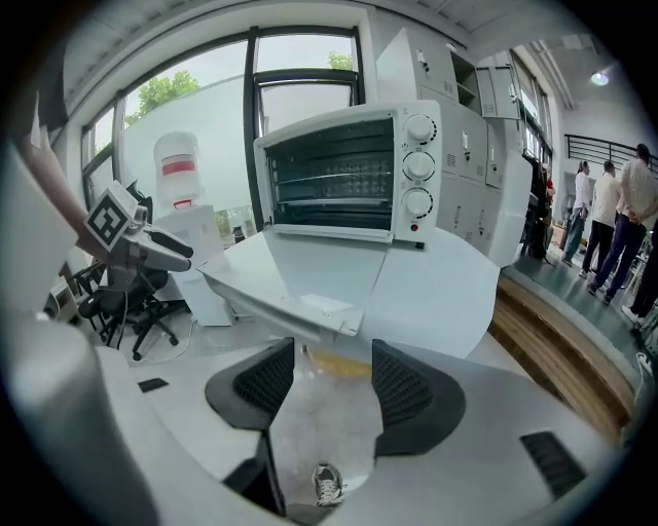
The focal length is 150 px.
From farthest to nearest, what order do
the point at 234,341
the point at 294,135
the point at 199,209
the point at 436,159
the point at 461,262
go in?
the point at 234,341, the point at 199,209, the point at 294,135, the point at 461,262, the point at 436,159

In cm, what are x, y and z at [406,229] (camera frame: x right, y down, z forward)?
(13.7, -6.4, 26.3)

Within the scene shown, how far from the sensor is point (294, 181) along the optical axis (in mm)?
453

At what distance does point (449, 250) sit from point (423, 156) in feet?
0.657

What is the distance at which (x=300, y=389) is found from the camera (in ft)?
2.134

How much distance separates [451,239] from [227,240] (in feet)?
5.611

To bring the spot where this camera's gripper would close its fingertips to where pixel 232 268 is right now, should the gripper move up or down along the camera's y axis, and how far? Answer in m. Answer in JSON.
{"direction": "up", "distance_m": 0.046}

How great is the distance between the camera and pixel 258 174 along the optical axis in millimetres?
359

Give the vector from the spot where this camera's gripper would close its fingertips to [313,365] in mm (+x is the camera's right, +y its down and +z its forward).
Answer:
(-96, 509, 669)

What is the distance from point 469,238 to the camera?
0.866m

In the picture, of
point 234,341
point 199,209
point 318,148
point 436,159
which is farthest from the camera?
point 234,341

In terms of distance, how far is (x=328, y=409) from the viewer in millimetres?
557

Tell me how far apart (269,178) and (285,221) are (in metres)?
0.130

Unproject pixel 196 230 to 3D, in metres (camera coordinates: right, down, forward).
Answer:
(-0.773, -0.196, 0.718)

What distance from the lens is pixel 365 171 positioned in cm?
46.5

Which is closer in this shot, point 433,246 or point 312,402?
point 433,246

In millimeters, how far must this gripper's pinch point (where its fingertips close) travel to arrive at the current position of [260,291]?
108

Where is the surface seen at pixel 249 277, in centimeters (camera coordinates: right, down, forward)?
(-11.8, 1.9, 20.8)

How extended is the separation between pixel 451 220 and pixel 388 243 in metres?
0.793

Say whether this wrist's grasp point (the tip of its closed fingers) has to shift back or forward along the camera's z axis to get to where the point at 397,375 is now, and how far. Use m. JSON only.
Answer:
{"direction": "back", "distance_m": 0.041}

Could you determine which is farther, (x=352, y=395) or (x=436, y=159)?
(x=352, y=395)

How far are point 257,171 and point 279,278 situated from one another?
0.336 meters

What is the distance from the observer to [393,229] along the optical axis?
0.277 metres

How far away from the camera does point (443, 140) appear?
1.857ft

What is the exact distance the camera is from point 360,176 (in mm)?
482

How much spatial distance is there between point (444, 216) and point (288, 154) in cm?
86.8

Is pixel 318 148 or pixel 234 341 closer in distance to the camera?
pixel 318 148
